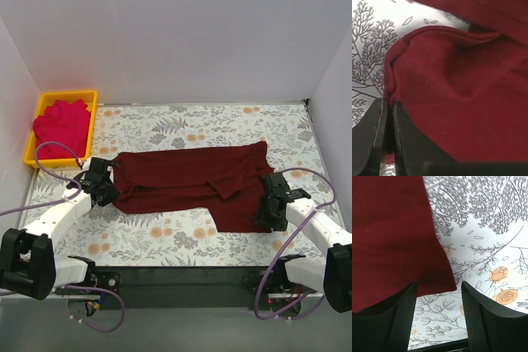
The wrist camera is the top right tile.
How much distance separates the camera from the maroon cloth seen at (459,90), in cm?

19.2 cm

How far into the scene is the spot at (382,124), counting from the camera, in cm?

10.8 cm

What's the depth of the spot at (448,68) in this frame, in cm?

19.1 cm

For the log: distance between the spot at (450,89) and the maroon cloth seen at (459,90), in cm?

0.6 cm

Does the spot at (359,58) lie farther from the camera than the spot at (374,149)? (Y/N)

Y

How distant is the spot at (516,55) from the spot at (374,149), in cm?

12.5 cm

